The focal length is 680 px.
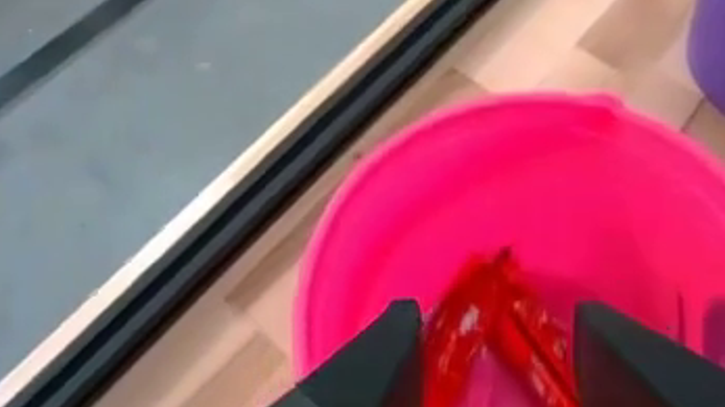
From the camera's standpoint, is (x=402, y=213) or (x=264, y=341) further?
(x=264, y=341)

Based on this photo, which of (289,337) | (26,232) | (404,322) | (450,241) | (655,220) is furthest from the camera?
(26,232)

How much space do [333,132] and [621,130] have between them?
166 millimetres

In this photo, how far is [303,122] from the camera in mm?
348

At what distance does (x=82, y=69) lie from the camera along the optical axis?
1.540 m

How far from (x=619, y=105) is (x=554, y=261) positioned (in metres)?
0.089

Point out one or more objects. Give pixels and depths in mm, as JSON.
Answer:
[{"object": "pink cup", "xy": [548, 280], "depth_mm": 290}, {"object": "red candy", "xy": [500, 337], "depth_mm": 283}]

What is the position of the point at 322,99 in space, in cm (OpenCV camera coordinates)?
(-1.9, -5.4, 35.7)

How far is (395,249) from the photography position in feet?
0.843

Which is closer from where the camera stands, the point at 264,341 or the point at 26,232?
the point at 264,341

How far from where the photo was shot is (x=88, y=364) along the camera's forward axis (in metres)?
0.316

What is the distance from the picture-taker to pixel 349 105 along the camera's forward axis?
35.5 centimetres

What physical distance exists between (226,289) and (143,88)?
49.53 inches

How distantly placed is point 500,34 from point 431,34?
0.143ft

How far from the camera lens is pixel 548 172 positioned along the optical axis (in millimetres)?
246

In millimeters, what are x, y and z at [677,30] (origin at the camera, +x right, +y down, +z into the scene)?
(178, -98, 364)

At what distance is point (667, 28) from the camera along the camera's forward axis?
366 mm

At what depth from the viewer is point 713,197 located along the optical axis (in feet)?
0.667
